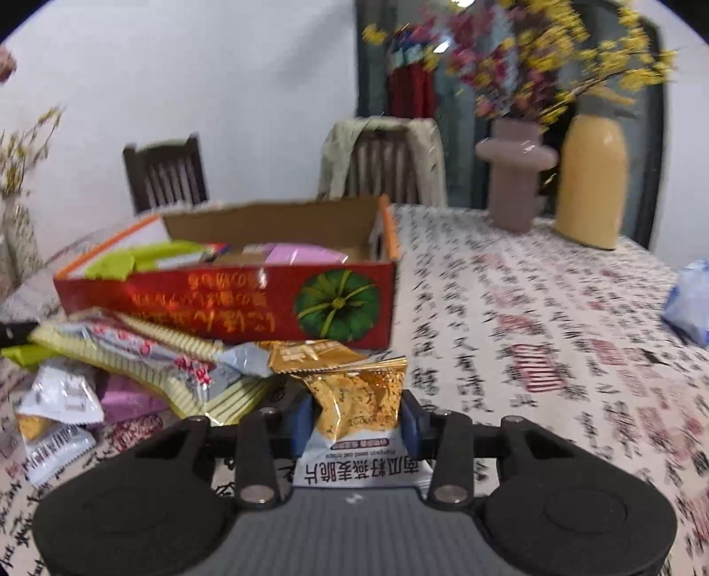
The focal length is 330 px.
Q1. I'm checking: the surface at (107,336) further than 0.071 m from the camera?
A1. Yes.

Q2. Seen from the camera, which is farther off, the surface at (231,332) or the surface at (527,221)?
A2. It would be the surface at (527,221).

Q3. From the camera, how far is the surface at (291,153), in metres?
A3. Maybe 1.706 m.

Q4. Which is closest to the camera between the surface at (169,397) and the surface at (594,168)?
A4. It looks like the surface at (169,397) is nearer.

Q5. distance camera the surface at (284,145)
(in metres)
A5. Roughly 1.671 m from the viewpoint.

